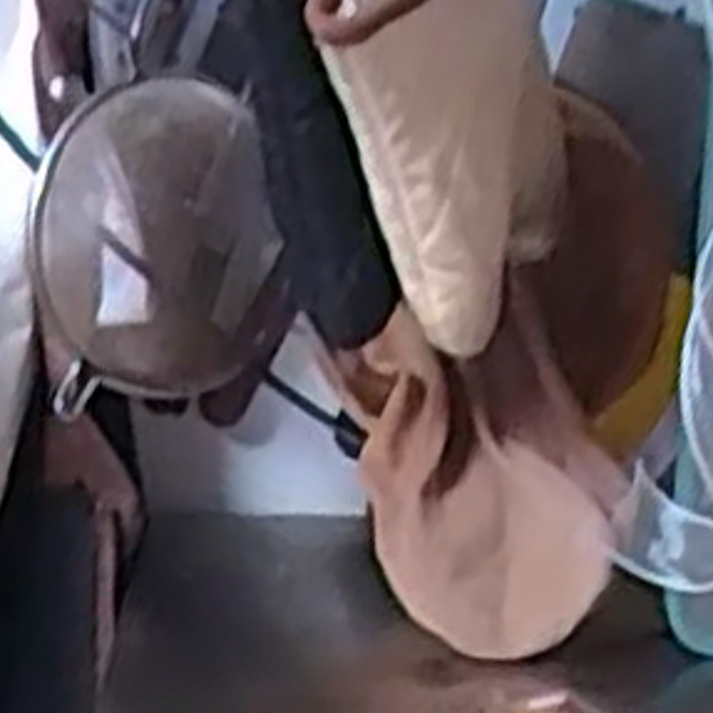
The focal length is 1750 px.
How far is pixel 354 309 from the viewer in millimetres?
777

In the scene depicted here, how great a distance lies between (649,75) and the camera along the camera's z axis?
87.3 centimetres

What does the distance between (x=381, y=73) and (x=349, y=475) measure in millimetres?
346

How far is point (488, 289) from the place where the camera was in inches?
28.13

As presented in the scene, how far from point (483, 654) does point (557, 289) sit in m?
0.221

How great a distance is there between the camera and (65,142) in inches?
31.40

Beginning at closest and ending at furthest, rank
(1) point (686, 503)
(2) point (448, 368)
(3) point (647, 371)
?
(1) point (686, 503) < (2) point (448, 368) < (3) point (647, 371)

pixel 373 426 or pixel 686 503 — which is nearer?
pixel 686 503

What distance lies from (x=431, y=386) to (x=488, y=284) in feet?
0.451

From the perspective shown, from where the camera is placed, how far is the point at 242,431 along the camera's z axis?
958 mm

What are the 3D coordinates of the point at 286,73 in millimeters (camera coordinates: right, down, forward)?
(-27, -109, 685)

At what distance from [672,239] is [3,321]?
333 mm

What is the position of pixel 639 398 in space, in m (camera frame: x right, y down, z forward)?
(0.150, 0.023, 0.928)

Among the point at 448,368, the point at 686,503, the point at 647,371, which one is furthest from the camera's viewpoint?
the point at 647,371

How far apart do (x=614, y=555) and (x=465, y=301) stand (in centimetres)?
13.7

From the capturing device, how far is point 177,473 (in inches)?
38.83

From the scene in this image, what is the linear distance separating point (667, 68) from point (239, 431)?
29.7cm

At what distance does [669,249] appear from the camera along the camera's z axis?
0.888 meters

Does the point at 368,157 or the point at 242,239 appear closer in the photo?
the point at 368,157

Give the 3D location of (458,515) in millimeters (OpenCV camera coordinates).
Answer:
(49, 76, 835)

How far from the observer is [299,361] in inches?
33.89

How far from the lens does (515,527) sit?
0.835 m
